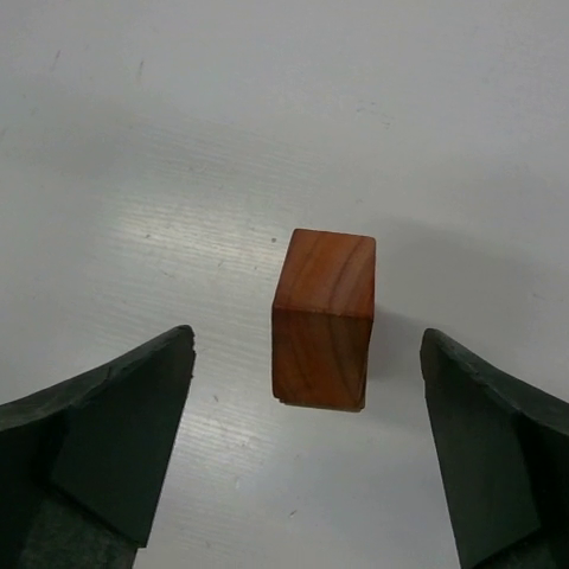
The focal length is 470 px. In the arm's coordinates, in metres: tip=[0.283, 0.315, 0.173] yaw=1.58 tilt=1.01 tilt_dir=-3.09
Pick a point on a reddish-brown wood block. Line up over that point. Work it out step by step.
Reddish-brown wood block: pixel (321, 313)
Where the gripper would land: (306, 339)
Gap right in the image ≈ 0.005 m
Gap up in the image ≈ 0.008 m
Image right, in the arm's axes = (cos(yaw), sin(yaw)) = (cos(1.58), sin(1.58)) = (-0.009, 1.000)
Image up, in the arm's axes = (-sin(yaw), cos(yaw)) = (-1.000, -0.009)
Move = gap right × image right + gap up × image up = 0.005 × (-0.009, 1.000) + 0.008 × (-1.000, -0.009) = (-0.008, 0.005) m
Goal = tip + move = (0.283, 0.315) + (-0.008, 0.005) = (0.275, 0.320) m
Length of the move = √((-0.008)² + 0.005²) = 0.009 m
Lined up to begin with (within 0.02 m)? 0.009 < 0.02, so yes
